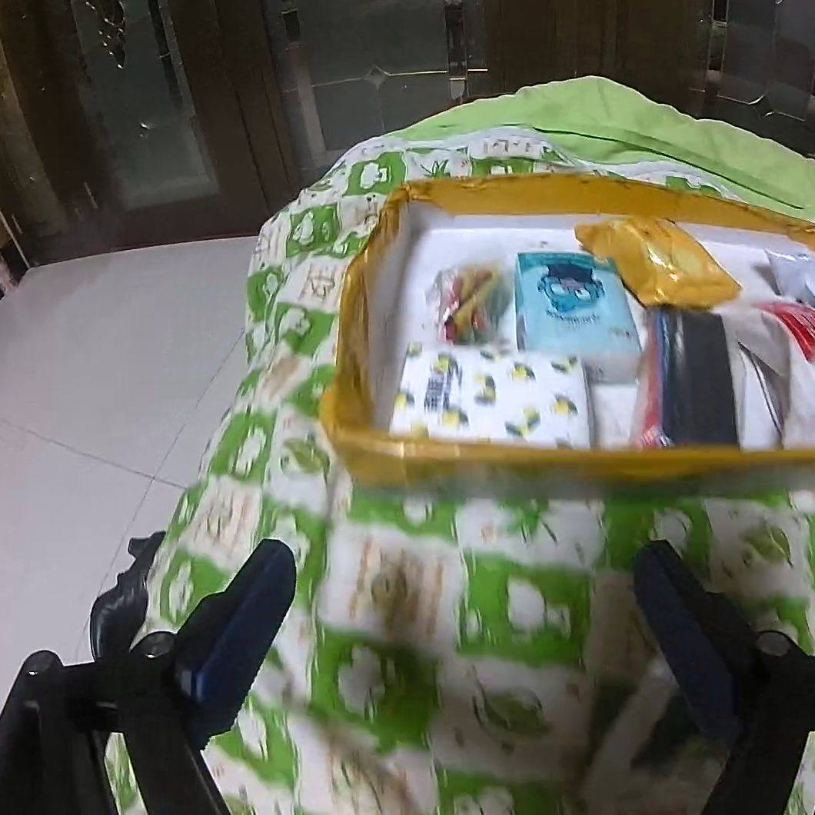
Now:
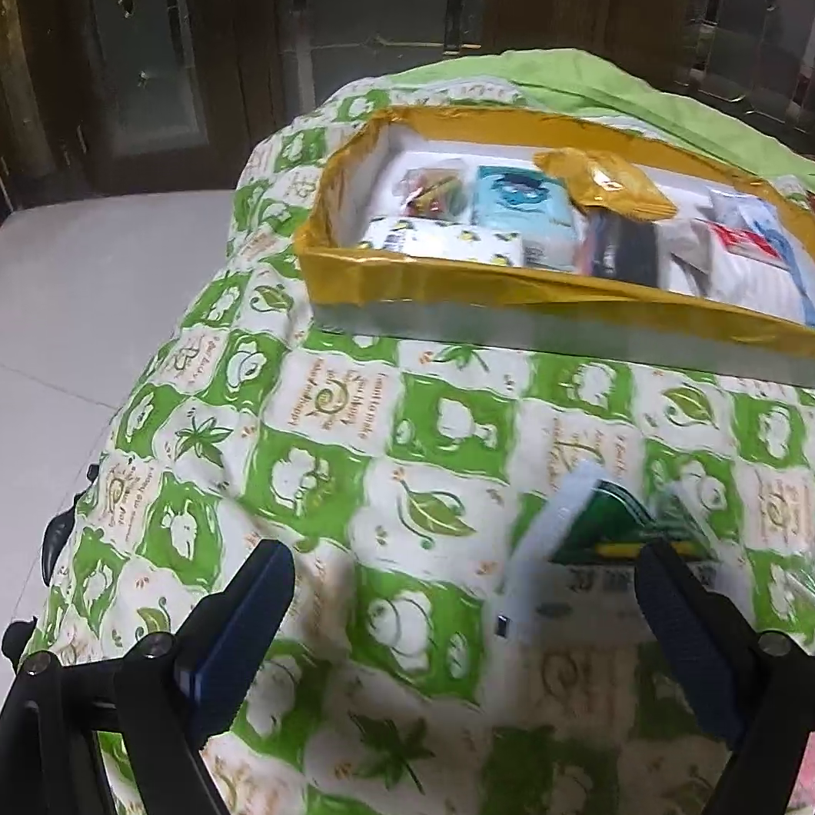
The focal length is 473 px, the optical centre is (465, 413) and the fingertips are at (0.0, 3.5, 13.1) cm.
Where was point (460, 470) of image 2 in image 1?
[536, 663]
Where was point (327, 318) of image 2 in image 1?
[371, 487]
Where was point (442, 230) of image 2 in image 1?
[490, 366]
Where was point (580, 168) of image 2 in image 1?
[633, 251]
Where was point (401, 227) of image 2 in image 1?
[443, 366]
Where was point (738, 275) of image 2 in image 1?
out of view
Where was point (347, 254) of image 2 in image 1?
[385, 437]
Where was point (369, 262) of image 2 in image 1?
[413, 453]
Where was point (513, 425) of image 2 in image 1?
[587, 604]
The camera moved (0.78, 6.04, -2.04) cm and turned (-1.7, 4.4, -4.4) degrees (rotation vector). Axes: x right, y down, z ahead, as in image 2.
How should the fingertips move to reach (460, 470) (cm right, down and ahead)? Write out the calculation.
Match in image 1: (536, 663)
Lens distortion: too large to triangulate
Estimated depth: about 16.5 cm
Right of the camera = (x - centre x) * depth / focal length = (460 - 465) * 16.5 / 473 = -0.2 cm
Down from the camera = (y - centre y) * depth / focal length = (470 - 413) * 16.5 / 473 = 2.0 cm
From the fingertips = (right, down, depth) - fingertips = (-0.2, 2.0, 16.5) - (0.0, 3.5, 13.1) = (-0.2, -1.5, 3.4) cm
Would closing now pinch that exact spot? no
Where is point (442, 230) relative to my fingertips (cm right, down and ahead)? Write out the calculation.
Match in image 1: (490, 366)
Lens distortion: too large to triangulate
Estimated depth: about 20.6 cm
Right of the camera: about -1.1 cm
Down from the camera: about -8.4 cm
From the fingertips = (right, down, depth) - fingertips = (-1.1, -8.4, 20.6) - (0.0, 3.5, 13.1) = (-1.1, -11.9, 7.5) cm
Would closing now pinch that exact spot? no
